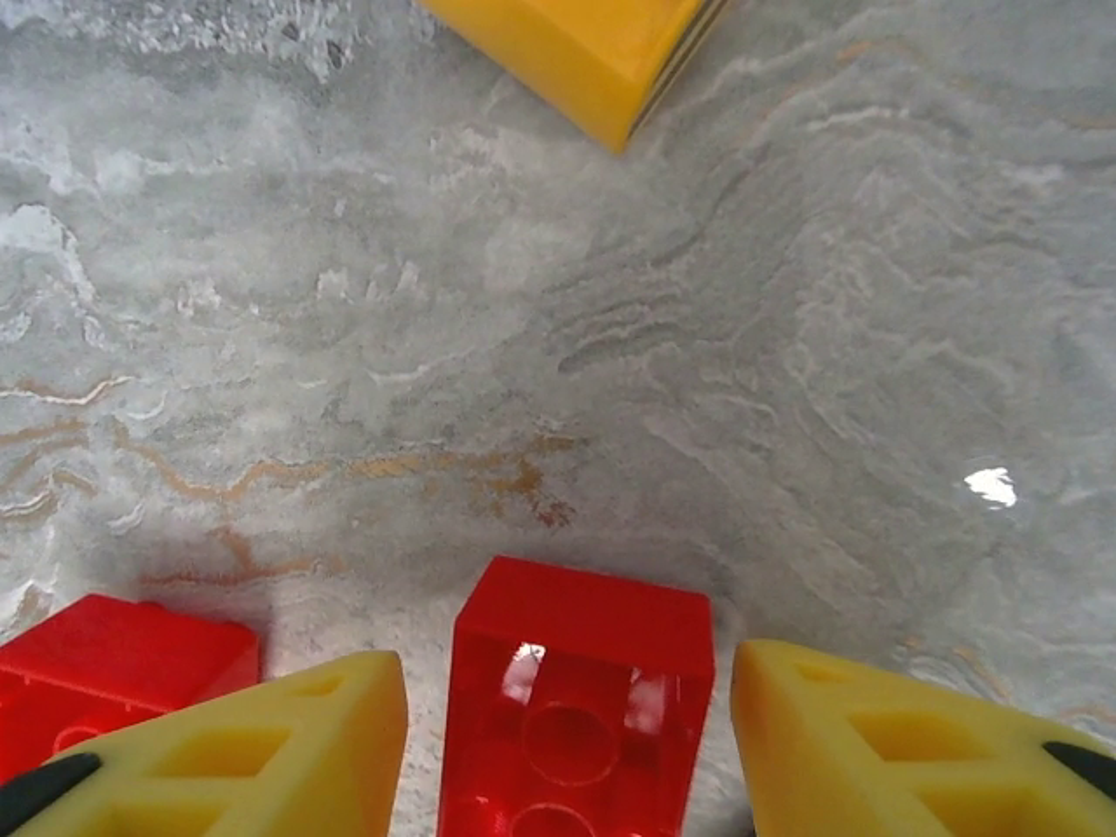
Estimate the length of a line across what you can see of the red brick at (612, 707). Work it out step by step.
Real span ≈ 3.3 cm
Endpoints: (449, 694), (705, 715)
Span in pixels = √((705 - 449)² + (715 - 694)²) = 257 px
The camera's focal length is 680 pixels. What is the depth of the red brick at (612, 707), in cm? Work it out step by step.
Depth = focal length · real span / span in pixels = 680 · 3.3 / 257 = 8.7 cm
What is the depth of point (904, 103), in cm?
8.0
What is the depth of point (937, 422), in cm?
8.9
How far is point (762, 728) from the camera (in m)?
0.082
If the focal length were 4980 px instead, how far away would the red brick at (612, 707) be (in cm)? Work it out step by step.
Depth = focal length · real span / span in pixels = 4980 · 3.3 / 257 = 63.9 cm
